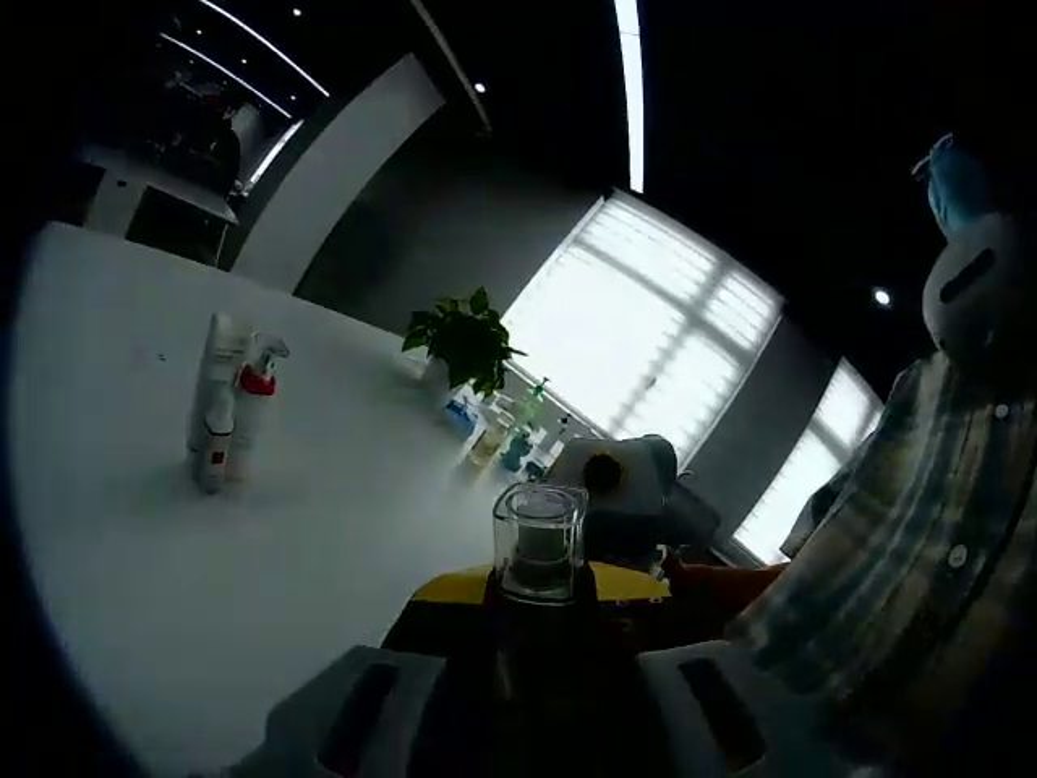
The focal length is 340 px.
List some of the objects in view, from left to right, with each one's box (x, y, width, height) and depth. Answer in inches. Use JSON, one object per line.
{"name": "white bottle", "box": [227, 334, 61, 147], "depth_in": 9.9}
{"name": "green potted plant", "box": [403, 287, 122, 110], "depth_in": 40.9}
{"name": "clear plastic bottle", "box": [468, 412, 46, 55], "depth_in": 33.4}

